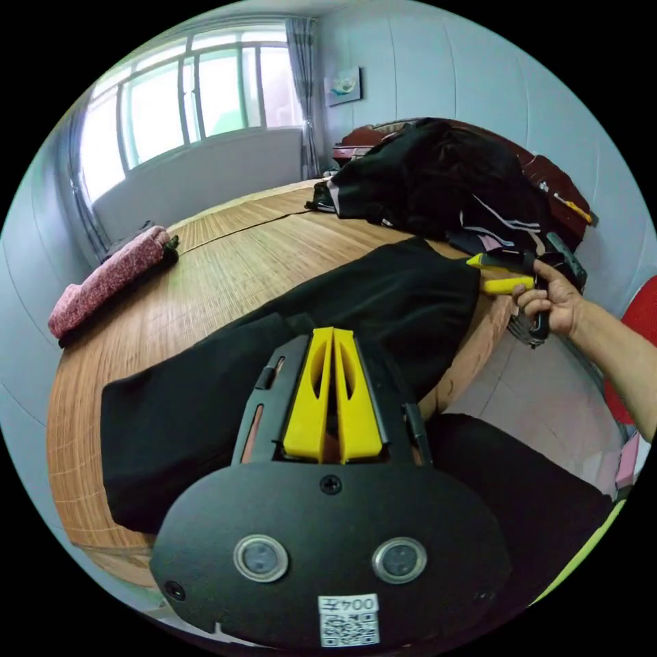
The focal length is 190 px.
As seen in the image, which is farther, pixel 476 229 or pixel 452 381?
pixel 476 229

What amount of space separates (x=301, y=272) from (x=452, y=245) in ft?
1.629

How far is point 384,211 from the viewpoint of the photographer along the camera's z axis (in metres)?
0.606

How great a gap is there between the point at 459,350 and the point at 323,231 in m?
0.540

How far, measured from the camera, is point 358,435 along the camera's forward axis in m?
0.065

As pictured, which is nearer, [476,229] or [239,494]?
[239,494]

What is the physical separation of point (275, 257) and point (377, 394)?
0.493 m

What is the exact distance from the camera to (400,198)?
22.44 inches

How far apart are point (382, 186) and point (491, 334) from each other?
0.632 metres

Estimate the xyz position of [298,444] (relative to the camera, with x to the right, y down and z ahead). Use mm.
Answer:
(-11, 38, 61)

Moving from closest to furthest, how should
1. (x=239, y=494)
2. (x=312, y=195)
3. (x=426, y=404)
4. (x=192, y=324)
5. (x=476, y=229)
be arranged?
1. (x=239, y=494)
2. (x=426, y=404)
3. (x=192, y=324)
4. (x=476, y=229)
5. (x=312, y=195)

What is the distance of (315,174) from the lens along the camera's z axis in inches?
81.85

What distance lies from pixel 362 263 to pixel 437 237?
0.401 metres

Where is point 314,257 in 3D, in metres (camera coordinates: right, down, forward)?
(-0.041, -0.197, 0.469)

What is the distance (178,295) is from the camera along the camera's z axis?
1.353 ft

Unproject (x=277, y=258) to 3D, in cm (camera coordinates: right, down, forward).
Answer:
(-14.1, -20.3, 47.8)

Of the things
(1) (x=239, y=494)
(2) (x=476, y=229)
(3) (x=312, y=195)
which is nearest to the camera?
(1) (x=239, y=494)

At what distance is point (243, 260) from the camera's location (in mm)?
488

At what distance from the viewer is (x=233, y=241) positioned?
1.952 feet

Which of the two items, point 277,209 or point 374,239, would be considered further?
point 277,209

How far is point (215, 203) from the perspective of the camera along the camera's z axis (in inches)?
67.41

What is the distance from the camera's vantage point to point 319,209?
29.97 inches

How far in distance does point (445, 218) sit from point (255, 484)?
0.772 meters
